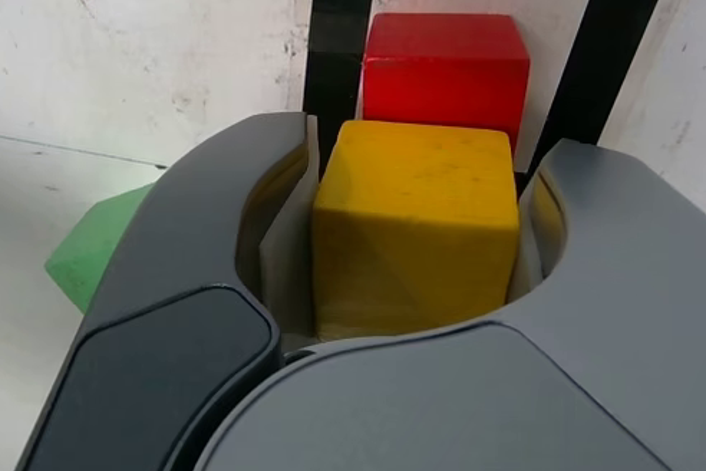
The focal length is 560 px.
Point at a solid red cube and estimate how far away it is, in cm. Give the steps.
Position in the image: (446, 78)
Endpoints: (364, 53), (527, 85)
Apparent size = √((527 - 364)² + (85 - 53)²) = 166 px
Physical size ≈ 4.0 cm
Depth = focal length × physical size / apparent size = 560 × 4.0 / 166 = 13.5 cm
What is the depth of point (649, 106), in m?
0.171
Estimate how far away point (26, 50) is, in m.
0.198
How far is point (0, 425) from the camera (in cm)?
34.6
